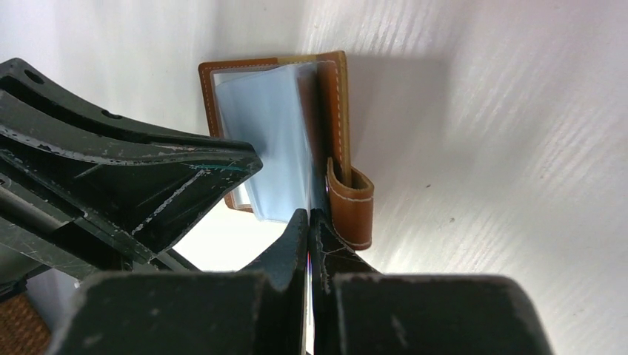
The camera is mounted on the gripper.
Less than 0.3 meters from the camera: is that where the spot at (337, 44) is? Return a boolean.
true
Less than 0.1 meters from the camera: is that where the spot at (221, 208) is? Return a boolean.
false
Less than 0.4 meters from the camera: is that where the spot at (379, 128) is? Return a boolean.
true
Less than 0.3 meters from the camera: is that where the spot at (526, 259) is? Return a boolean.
true
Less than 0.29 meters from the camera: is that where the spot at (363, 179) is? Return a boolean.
true
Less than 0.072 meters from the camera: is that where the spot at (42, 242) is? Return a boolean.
false
